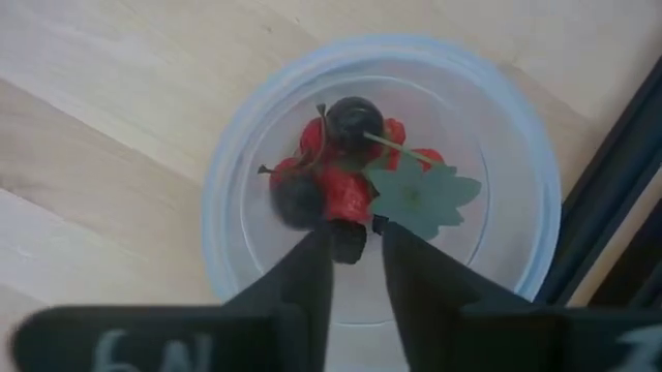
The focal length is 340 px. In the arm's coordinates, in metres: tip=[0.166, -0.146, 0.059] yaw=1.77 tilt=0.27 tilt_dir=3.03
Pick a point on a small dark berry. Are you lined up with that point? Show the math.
Small dark berry: pixel (341, 244)
Where the gripper would land: (352, 226)
Gap right in the image ≈ -0.004 m
Gap up in the image ≈ -0.008 m
Image right, in the arm's axes = (cos(yaw), sin(yaw)) = (cos(1.77), sin(1.77)) = (-0.198, 0.980)
Image up, in the arm's axes = (-sin(yaw), cos(yaw)) = (-0.980, -0.198)
Move = gap right · image right + gap up · image up = -0.004 · (-0.198, 0.980) + (-0.008) · (-0.980, -0.198) = (0.009, -0.002) m
New position = tip + move = (0.166, -0.146) + (0.009, -0.002) = (0.175, -0.148) m
Distance to move = √(0.009² + (-0.002)²) = 0.009 m
Lined up (within 0.02 m)? 0.009 < 0.02, so yes
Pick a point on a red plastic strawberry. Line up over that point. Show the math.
Red plastic strawberry: pixel (343, 184)
Where the gripper would land: (352, 226)
Gap right in the image ≈ -0.004 m
Gap up in the image ≈ 0.017 m
Image right, in the arm's axes = (cos(yaw), sin(yaw)) = (cos(1.77), sin(1.77)) = (-0.198, 0.980)
Image up, in the arm's axes = (-sin(yaw), cos(yaw)) = (-0.980, -0.198)
Move = gap right · image right + gap up · image up = -0.004 · (-0.198, 0.980) + 0.017 · (-0.980, -0.198) = (-0.016, -0.007) m
New position = tip + move = (0.166, -0.146) + (-0.016, -0.007) = (0.150, -0.153) m
Distance to move = √((-0.016)² + (-0.007)²) = 0.017 m
Lined up before moving (within 0.02 m)? 0.017 < 0.02, so yes
